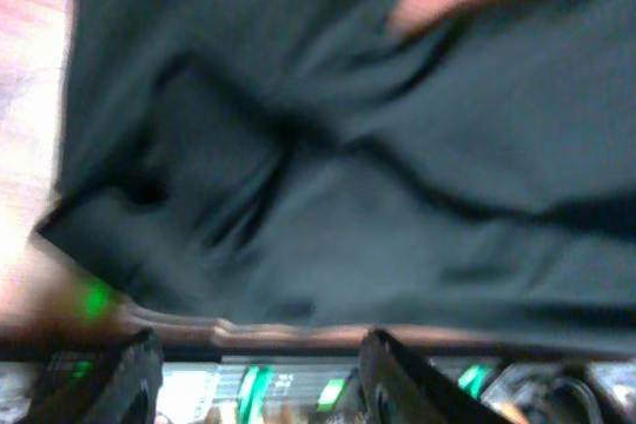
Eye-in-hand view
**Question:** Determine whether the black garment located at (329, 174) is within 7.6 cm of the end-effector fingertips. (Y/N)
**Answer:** N.

